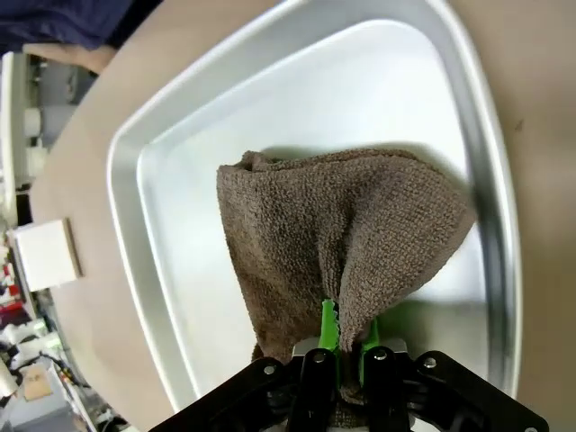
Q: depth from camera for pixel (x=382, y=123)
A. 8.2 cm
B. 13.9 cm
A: B. 13.9 cm
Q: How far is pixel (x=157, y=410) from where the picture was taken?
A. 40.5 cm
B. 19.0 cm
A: A. 40.5 cm
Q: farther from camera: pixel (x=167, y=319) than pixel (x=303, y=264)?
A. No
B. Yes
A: B. Yes
